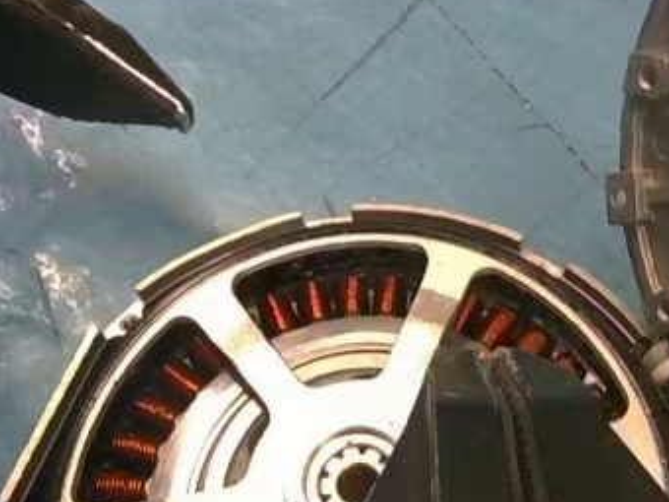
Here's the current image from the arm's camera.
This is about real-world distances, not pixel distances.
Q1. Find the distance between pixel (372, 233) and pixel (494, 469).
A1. 6.5 cm

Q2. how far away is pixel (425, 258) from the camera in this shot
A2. 12.3 cm

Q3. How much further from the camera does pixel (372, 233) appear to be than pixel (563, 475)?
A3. 6.2 cm

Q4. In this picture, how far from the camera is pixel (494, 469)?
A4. 6.7 cm

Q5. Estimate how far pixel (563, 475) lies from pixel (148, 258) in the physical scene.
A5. 12.8 cm

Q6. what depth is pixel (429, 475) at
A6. 6.8 cm

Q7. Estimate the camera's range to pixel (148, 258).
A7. 17.6 cm

